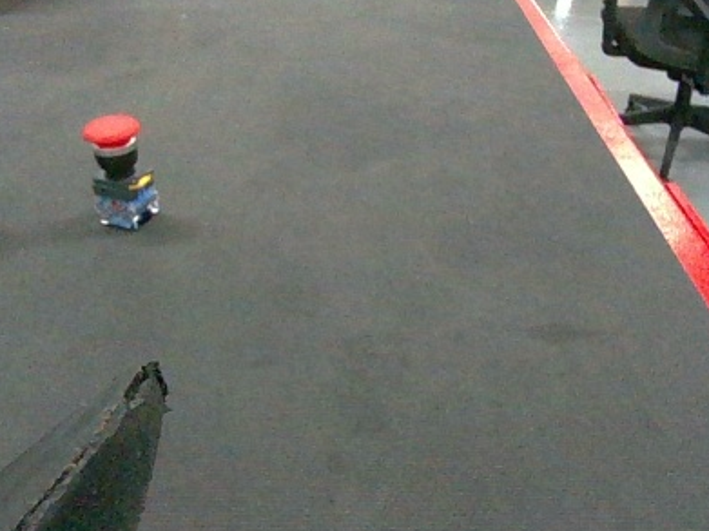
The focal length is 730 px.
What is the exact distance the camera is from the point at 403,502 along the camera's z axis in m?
0.349

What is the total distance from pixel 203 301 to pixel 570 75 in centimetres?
56.5

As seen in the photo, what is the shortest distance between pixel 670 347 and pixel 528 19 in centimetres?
70.7

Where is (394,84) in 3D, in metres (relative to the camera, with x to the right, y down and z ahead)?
(0.045, -0.205, 0.812)

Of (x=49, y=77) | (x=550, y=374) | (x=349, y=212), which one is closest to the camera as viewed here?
(x=550, y=374)

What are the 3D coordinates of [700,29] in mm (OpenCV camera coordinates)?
(985, -671, 1991)

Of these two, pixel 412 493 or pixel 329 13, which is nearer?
pixel 412 493

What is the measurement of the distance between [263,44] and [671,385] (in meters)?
0.696

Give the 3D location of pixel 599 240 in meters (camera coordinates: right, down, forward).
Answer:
(0.183, -0.019, 0.536)

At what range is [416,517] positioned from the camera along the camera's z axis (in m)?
0.342

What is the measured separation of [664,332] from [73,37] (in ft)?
2.734

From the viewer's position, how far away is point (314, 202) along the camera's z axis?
1.922 ft

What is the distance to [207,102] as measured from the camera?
772 mm

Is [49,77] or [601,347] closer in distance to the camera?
[601,347]

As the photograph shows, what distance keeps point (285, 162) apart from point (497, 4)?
0.590 metres

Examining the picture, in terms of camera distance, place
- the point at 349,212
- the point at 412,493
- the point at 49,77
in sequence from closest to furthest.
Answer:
the point at 412,493 → the point at 349,212 → the point at 49,77

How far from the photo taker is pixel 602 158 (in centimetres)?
65.9

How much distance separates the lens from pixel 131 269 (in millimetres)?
508

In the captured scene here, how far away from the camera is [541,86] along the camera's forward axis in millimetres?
811

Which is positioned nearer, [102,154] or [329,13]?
[102,154]

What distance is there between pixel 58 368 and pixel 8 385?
0.088 ft

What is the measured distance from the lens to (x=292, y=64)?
87.0 centimetres

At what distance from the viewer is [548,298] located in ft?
1.563
